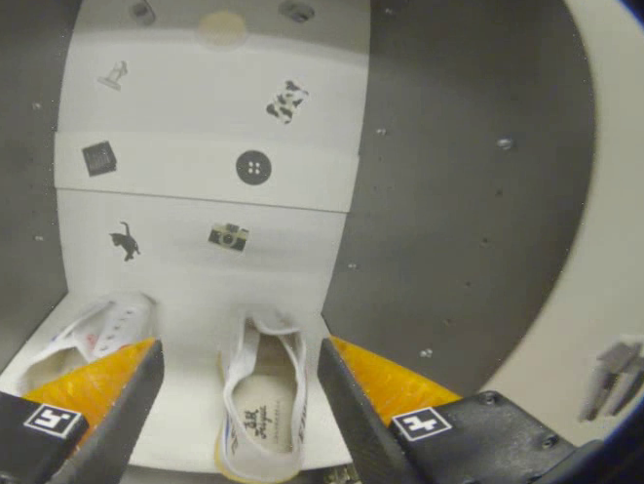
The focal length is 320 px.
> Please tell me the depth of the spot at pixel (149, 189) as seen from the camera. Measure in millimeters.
306
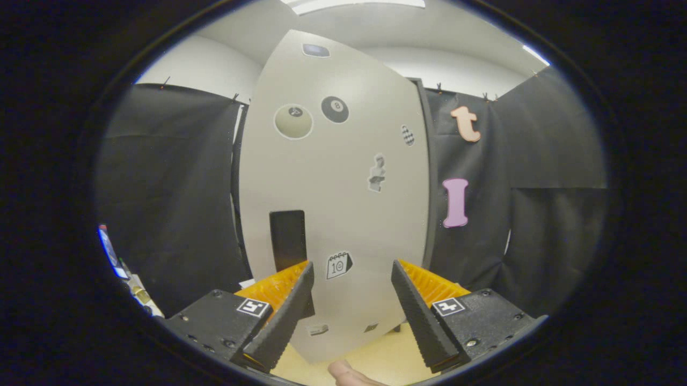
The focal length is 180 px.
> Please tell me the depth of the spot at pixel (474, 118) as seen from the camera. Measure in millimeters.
778
